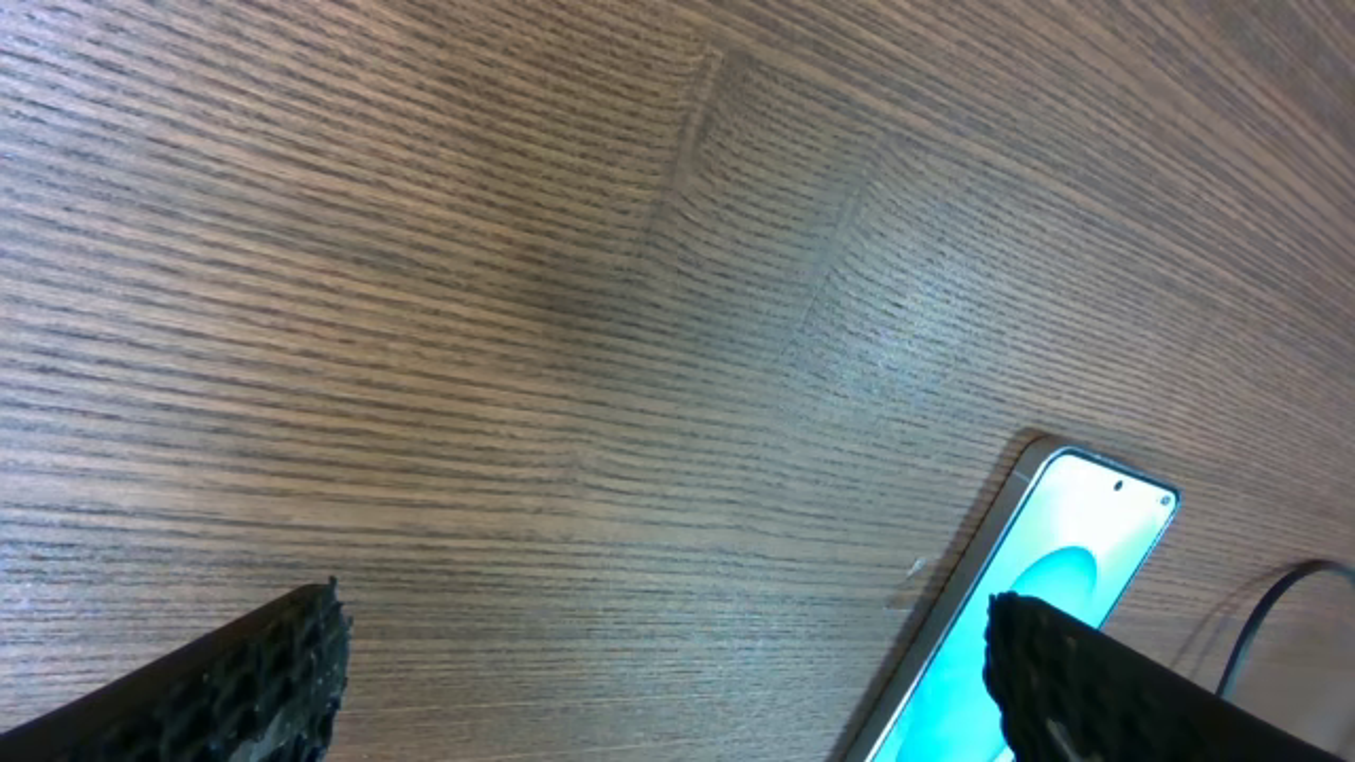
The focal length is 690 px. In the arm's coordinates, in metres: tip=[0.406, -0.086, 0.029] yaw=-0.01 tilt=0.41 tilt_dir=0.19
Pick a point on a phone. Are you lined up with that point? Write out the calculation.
Phone: pixel (1080, 515)
Where the gripper would land: (586, 482)
Gap right in the picture ≈ 0.138 m
Gap up in the picture ≈ -0.037 m
Picture right, in the arm's axes = (cos(yaw), sin(yaw)) = (cos(-0.01), sin(-0.01)) = (1.000, -0.010)
Picture up, in the arm's axes = (-sin(yaw), cos(yaw)) = (0.010, 1.000)
Move = gap right × picture right + gap up × picture up = 0.138 × (1.000, -0.010) + (-0.037) × (0.010, 1.000) = (0.138, -0.038) m
Goal = tip + move = (0.406, -0.086) + (0.138, -0.038) = (0.544, -0.124) m
Length of the move = √(0.138² + (-0.038)²) = 0.143 m
Lined up (within 0.02 m)? 0.143 ≥ 0.02, so no
